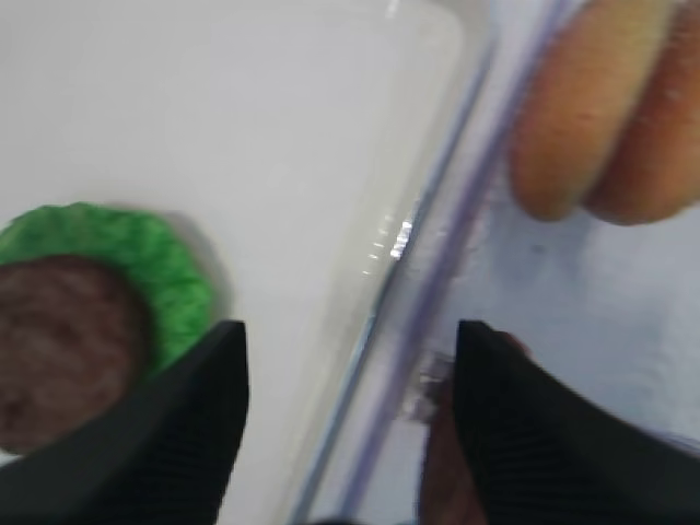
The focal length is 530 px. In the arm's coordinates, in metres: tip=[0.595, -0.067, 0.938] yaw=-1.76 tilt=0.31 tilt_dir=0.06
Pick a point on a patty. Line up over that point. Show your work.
Patty: pixel (61, 339)
Where the gripper would land: (372, 271)
Offset right in the picture: about -0.134 m
Offset up in the picture: about -0.026 m
Picture right, in the arm's axes = (cos(yaw), sin(yaw)) = (cos(-1.76), sin(-1.76)) = (-0.188, -0.982)
Picture up, in the arm's axes = (-sin(yaw), cos(yaw)) = (0.982, -0.188)
Move = offset right * picture right + offset up * picture up = -0.134 * (-0.188, -0.982) + (-0.026) * (0.982, -0.188) = (0.000, 0.136) m
Goal = tip + move = (0.595, -0.067) + (0.000, 0.136) = (0.595, 0.069) m
Length of the move = sqrt(0.000^2 + 0.136^2) = 0.136 m
Lined up already (within 0.02 m)? 0.136 >= 0.02, so no
